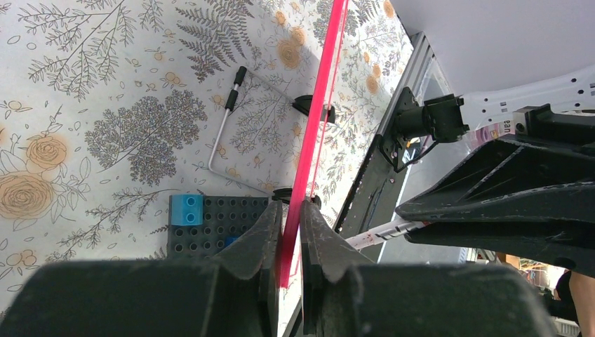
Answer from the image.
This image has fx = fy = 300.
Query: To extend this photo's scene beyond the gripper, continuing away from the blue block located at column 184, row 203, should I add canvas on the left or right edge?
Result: Right
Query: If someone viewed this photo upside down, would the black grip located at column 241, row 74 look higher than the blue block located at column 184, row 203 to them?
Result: No
